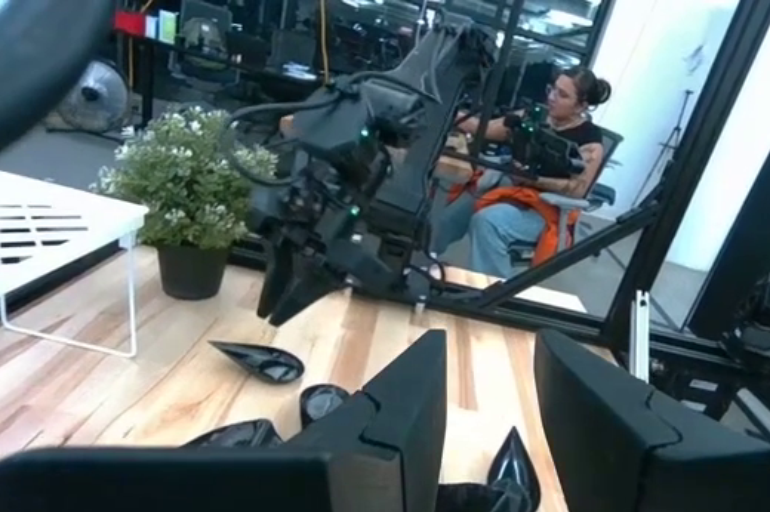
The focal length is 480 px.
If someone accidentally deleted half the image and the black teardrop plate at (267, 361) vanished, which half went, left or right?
left
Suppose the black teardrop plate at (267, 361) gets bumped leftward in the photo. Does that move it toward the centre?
no
